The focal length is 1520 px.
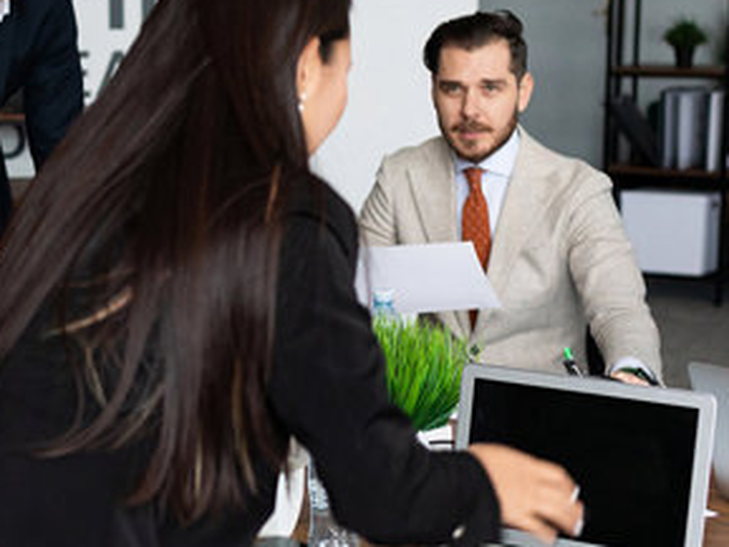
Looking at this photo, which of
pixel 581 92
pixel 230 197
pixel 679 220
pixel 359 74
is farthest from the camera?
pixel 581 92

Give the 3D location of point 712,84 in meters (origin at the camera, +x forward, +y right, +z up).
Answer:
(7.56, 1.68, 0.92)

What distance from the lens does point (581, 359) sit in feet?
9.90

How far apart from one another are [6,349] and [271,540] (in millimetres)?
726

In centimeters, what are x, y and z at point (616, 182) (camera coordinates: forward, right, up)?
(711, 115, 42)

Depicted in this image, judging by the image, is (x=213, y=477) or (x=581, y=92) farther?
(x=581, y=92)

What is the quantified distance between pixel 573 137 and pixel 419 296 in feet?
20.9

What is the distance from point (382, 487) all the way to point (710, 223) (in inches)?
222

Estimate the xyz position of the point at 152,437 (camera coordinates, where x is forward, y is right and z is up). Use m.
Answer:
(1.24, -0.17, -0.13)

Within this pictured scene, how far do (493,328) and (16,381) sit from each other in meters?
1.81

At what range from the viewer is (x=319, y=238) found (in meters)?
1.25

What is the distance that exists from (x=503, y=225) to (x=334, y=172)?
2.09 metres

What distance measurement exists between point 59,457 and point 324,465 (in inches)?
8.8

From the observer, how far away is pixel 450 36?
295 cm

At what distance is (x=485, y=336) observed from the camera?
9.75ft

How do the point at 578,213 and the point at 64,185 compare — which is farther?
the point at 578,213

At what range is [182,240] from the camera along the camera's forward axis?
1.20 meters

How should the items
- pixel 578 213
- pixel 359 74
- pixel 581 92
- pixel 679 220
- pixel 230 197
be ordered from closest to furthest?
pixel 230 197 → pixel 578 213 → pixel 359 74 → pixel 679 220 → pixel 581 92

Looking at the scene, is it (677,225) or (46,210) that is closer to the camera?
(46,210)

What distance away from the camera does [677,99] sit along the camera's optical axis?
6758mm

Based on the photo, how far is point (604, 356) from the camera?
2764 mm

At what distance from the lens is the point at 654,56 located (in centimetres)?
831

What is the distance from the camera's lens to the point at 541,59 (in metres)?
8.73
